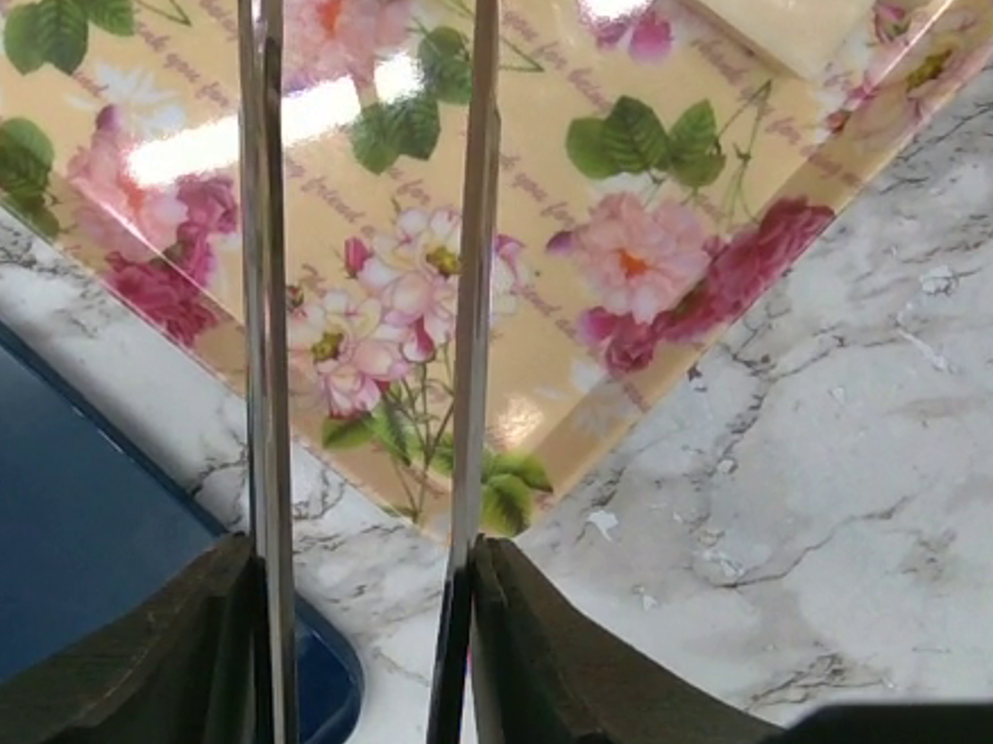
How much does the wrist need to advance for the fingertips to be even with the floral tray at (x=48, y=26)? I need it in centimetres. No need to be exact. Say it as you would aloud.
Thirteen centimetres
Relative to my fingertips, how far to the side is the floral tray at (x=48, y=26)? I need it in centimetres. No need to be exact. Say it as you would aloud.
Eight centimetres to the left
